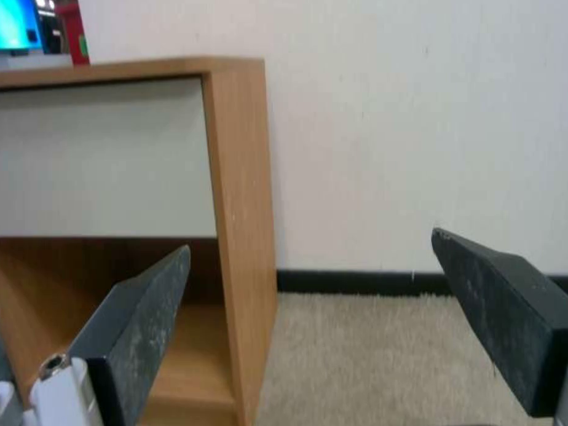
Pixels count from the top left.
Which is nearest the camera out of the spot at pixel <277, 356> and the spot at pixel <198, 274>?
the spot at pixel <277, 356>

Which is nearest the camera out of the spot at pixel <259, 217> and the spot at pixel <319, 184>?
the spot at pixel <259, 217>

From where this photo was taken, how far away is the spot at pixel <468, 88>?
26.1in

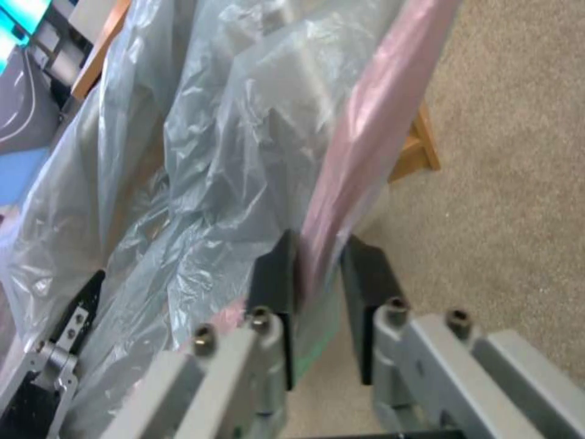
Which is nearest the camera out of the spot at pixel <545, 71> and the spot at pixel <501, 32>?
the spot at pixel <545, 71>

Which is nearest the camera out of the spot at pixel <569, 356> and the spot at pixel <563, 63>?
the spot at pixel <569, 356>

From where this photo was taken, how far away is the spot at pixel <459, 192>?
19.1in

